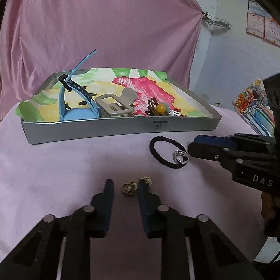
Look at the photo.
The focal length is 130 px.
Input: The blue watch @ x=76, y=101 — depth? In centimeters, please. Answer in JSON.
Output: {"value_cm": 22.2}
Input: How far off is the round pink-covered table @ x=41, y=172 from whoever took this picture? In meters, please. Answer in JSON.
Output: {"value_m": 0.109}
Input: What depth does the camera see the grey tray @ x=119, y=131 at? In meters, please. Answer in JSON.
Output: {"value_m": 0.169}
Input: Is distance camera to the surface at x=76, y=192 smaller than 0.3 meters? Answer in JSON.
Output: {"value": true}
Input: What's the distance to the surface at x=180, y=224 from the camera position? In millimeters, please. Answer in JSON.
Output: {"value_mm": 60}
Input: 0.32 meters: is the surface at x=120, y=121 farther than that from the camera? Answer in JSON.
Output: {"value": false}
